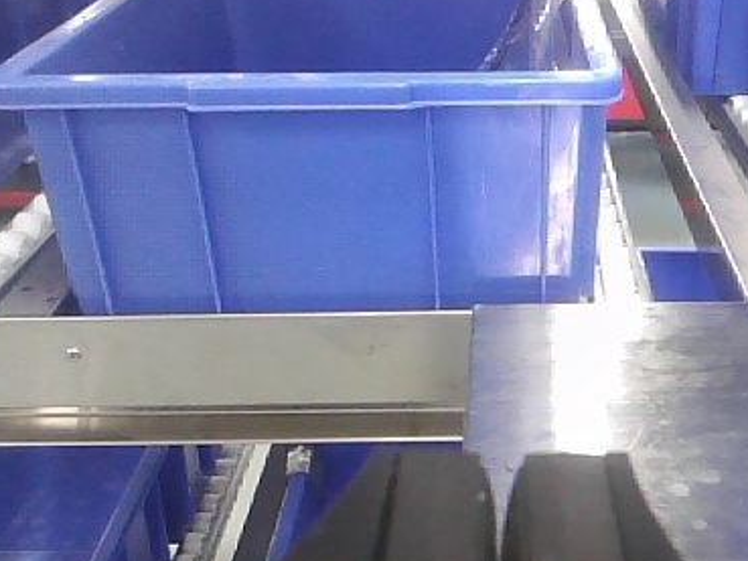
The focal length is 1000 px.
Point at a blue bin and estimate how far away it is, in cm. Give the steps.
Location: (268, 130)
Endpoints: (29, 125), (603, 117)
Span in the image = √((603 − 29)² + (125 − 117)²) = 574 px
True span ≈ 32.1 cm
Depth = focal length × true span ÷ span in the image = 1000 × 32.1 ÷ 574 = 55.9 cm
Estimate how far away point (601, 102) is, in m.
0.549
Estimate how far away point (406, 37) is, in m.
0.986
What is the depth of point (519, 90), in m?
0.548
